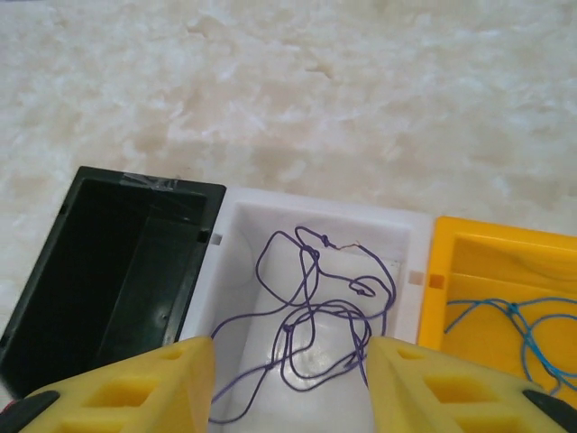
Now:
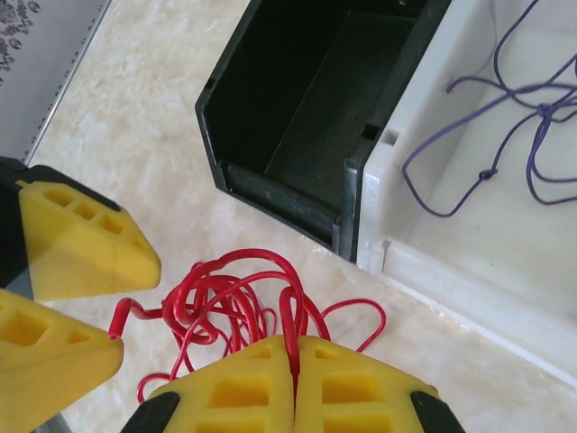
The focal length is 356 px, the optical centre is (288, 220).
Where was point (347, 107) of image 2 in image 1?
[157, 308]
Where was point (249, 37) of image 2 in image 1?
[42, 286]
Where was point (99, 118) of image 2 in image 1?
out of view
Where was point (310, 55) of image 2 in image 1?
[116, 265]
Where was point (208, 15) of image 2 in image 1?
[14, 208]
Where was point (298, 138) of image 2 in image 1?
[117, 341]
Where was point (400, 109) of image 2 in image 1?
hidden
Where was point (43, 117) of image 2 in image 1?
out of view
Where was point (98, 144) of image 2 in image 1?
out of view
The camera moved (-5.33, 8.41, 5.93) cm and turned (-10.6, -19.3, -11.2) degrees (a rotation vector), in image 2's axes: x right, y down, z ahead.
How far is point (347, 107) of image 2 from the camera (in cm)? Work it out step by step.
In image 1: (157, 308)
Lens distortion: small
With the camera's turn undone = (157, 308) rotated by (10.6, 19.3, 11.2) degrees = (276, 223)
Parallax in y = 223 − 107 = 116 px
Pixels from centre = 223 − 220 = 3 px
Depth = (focal length × move down − pixels from centre × move ahead) / parallax = (356 × 8.41 − 3 × 5.93) / 116 = (2993.96 − 17.79) / 116 = 2976.17 / 116 = 25.7 cm
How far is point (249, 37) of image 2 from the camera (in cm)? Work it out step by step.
In image 1: (42, 286)
Lens distortion: small
With the camera's turn undone = (42, 286) rotated by (10.6, 19.3, 11.2) degrees = (190, 184)
Parallax in y = 184 − 37 = 147 px
Pixels from centre = 184 − 220 = -36 px
Depth = (focal length × move down − pixels from centre × move ahead) / parallax = (356 × 8.41 − (-36) × 5.93) / 147 = (2993.96 − (-213.48)) / 147 = 3207.44 / 147 = 21.8 cm
